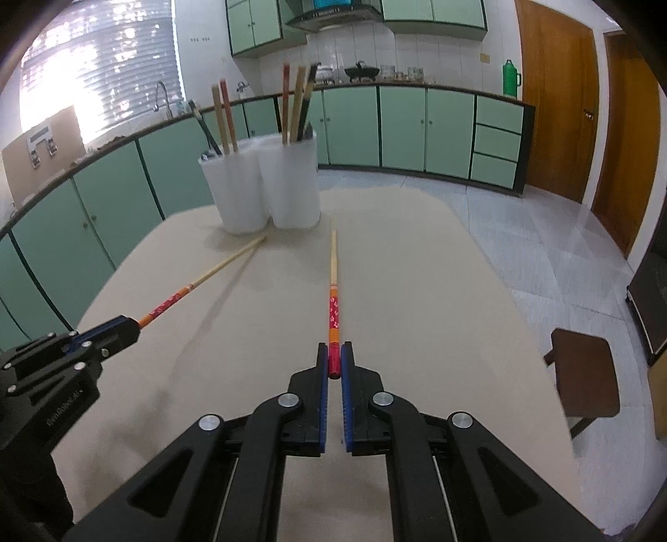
Prompt: Looking at this photo, what's the depth of point x=274, y=68, in m?
Response: 2.042

Prompt: Calculate the distance from point x=318, y=154 to point x=341, y=429. Report lengths in m.
Response: 2.342

Prompt: Of point x=402, y=201 and point x=318, y=154, which has the smaller depth?
Response: point x=402, y=201

Prompt: How far is point x=402, y=201 to point x=274, y=68, in m?
Response: 2.915

Prompt: Which sits closer to the camera, point x=294, y=292 or point x=236, y=355, in this frame?
Response: point x=236, y=355

Prompt: Estimate how far from the lens point x=341, y=429 is. Report lengths in m.
Response: 0.149

Prompt: Work out how far point x=125, y=289 is from the camera's viewpoint. Report lengths in m.
Response: 0.286

